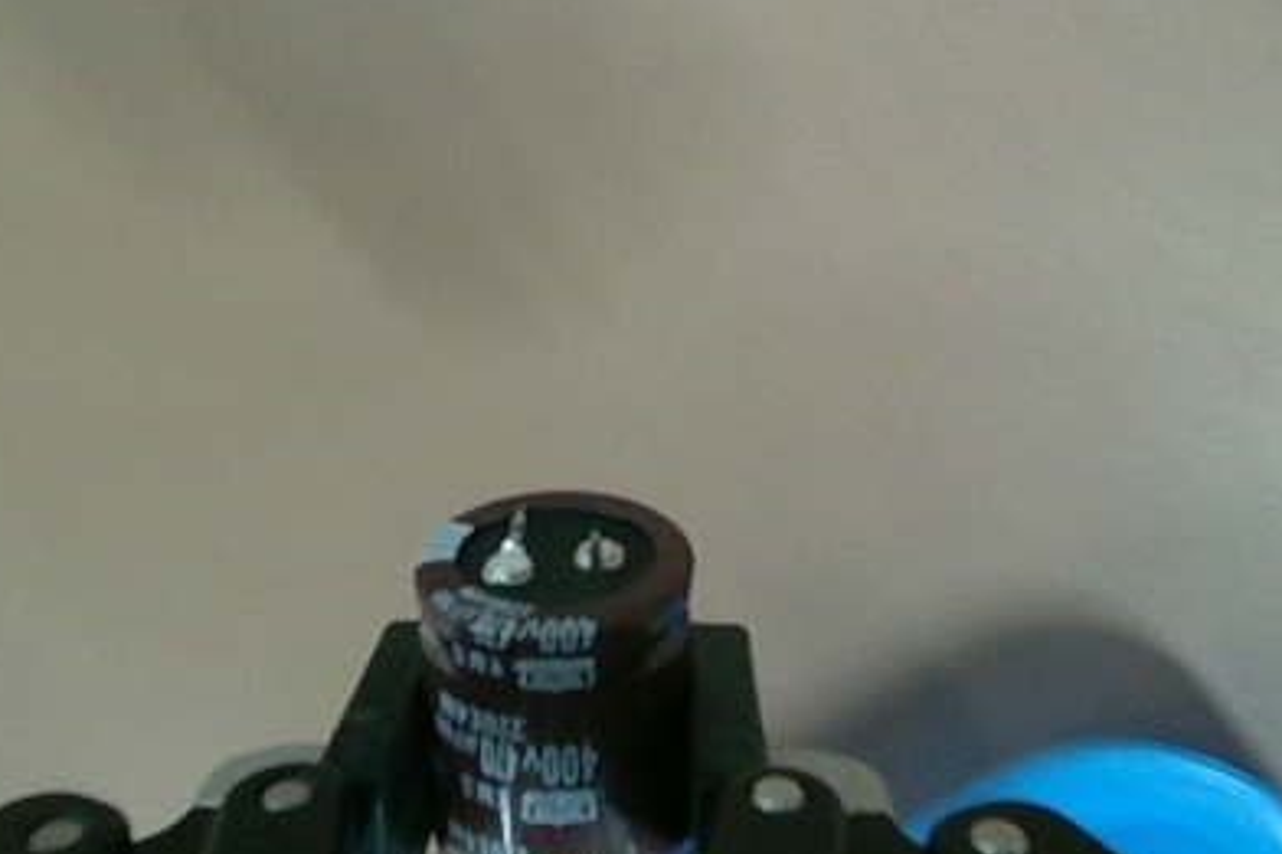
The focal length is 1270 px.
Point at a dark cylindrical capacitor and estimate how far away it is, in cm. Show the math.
Pixel: (551, 721)
Edges: (436, 734), (688, 734)
Size in pixels = 688 - 436 = 252 px
Real size ≈ 2.6 cm
Depth = focal length · real size / size in pixels = 1270 · 2.6 / 252 = 13.1 cm
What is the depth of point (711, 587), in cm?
27.3
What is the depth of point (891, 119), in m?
0.245
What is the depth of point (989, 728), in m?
0.270
